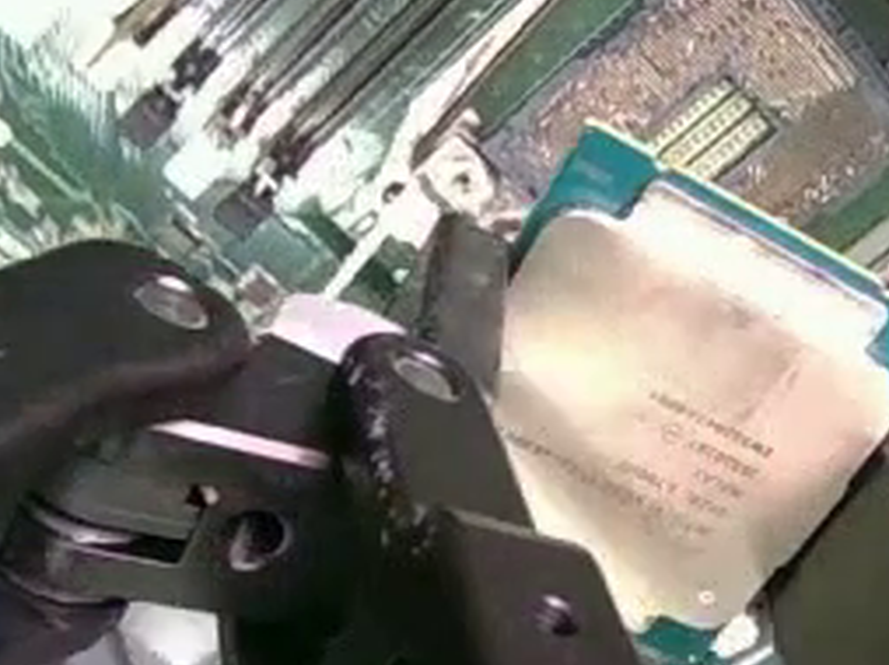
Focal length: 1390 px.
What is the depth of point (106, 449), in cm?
9.9
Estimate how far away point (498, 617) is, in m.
0.082
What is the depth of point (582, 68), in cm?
23.2
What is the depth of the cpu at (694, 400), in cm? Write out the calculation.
Actual size ≈ 4.5 cm
Endpoints: (506, 251), (831, 510)
Size in the image = √((831 − 506)² + (510 − 251)²) = 416 px
Depth = focal length × actual size / size in the image = 1390 × 4.5 / 416 = 15.0 cm
